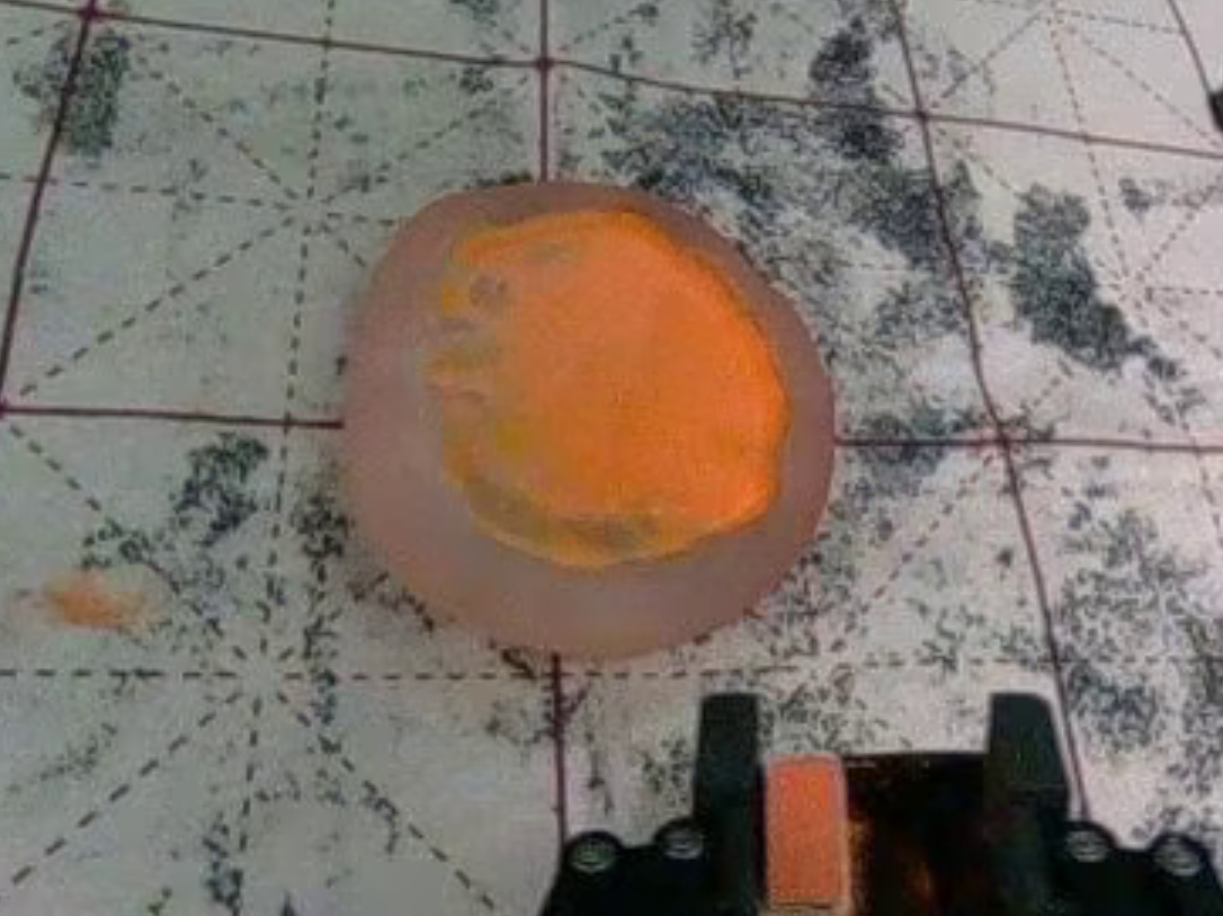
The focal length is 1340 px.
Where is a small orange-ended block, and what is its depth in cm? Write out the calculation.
Pixel: (812, 839)
Edge pixels: (809, 755), (809, 914)
Size in pixels = 914 - 755 = 159 px
Physical size ≈ 1.6 cm
Distance = focal length * physical size / size in pixels = 1340 * 1.6 / 159 = 13.5 cm
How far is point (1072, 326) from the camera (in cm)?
32.5
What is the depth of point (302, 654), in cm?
22.5
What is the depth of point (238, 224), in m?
0.268
